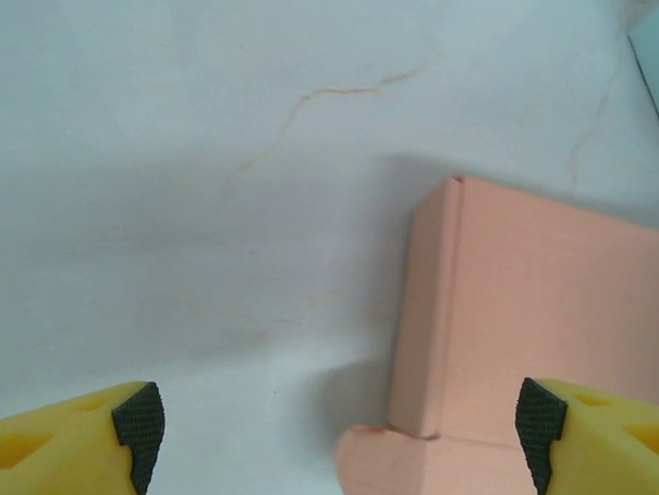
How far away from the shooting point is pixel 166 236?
0.18 meters

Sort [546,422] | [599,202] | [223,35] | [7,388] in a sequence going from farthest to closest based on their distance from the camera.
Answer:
[599,202]
[223,35]
[7,388]
[546,422]

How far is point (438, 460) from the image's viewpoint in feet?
0.48

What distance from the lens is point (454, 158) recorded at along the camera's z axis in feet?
0.74

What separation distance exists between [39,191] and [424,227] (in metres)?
0.16

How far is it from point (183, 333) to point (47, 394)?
0.173ft

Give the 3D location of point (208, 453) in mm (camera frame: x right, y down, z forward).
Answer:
(-47, 80, 168)

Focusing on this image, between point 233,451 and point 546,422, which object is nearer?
point 546,422

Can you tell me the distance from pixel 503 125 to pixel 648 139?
10.3 centimetres

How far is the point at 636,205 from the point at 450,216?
0.15 meters

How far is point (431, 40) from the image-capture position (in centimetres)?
24.2

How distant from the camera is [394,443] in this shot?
15.2 centimetres

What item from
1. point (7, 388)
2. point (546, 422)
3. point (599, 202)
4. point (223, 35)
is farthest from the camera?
point (599, 202)

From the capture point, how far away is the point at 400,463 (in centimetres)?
15.0

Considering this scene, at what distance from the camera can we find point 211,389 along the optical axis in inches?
6.83

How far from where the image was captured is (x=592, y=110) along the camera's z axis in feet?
0.84

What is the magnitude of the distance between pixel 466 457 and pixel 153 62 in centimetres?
21.5

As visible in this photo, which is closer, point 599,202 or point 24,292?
point 24,292

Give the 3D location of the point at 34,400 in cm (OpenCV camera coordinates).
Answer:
(-11.0, 5.7, 15.9)

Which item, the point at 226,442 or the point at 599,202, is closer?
the point at 226,442

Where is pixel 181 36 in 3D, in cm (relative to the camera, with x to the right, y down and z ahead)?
(-7.3, -10.3, 20.8)

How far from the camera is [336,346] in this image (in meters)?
0.19

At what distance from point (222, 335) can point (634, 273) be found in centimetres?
18.0
